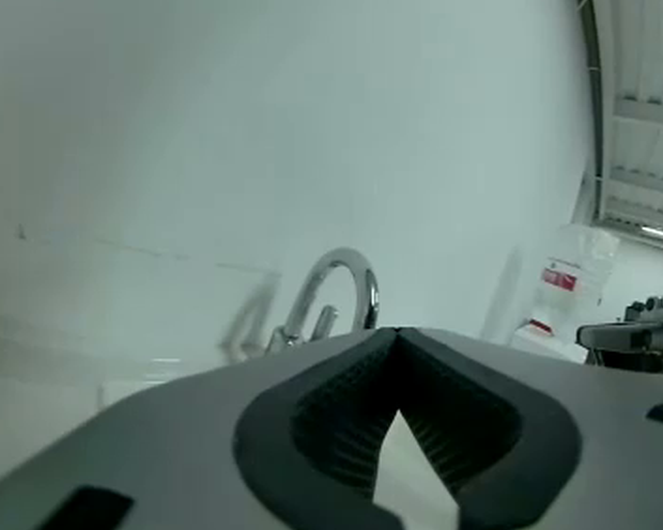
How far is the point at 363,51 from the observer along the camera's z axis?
0.371 meters

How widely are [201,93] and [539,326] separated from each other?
4.226ft

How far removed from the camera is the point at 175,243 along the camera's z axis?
1.186 feet

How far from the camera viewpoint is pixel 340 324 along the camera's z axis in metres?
0.589

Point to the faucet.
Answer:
(342, 260)

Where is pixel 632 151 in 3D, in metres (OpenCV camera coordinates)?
(3.690, -1.185, 2.092)

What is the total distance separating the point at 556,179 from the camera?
1365mm

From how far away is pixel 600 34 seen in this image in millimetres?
897

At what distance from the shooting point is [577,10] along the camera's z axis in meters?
0.836

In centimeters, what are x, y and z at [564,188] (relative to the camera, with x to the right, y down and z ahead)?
(169.9, -47.9, 158.9)

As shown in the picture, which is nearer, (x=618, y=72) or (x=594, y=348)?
(x=594, y=348)

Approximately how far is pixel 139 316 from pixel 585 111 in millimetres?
2824

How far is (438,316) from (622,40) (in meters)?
2.435

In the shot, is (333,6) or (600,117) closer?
(333,6)

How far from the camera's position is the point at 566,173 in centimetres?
151.1

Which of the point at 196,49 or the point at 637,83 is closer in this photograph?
the point at 196,49

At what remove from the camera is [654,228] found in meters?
3.310

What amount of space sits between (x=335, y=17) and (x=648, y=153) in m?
4.191
